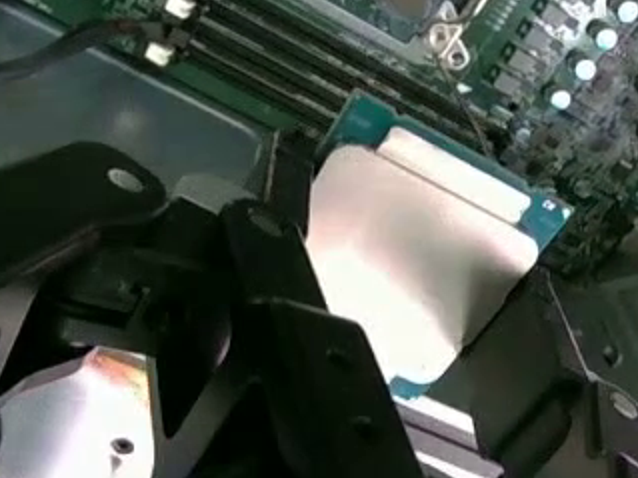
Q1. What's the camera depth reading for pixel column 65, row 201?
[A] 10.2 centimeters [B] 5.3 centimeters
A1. A

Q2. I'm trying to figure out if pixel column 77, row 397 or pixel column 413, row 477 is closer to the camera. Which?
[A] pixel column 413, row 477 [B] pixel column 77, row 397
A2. A

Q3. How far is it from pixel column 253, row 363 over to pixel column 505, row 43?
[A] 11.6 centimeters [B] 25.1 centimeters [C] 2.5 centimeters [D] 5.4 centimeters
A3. B

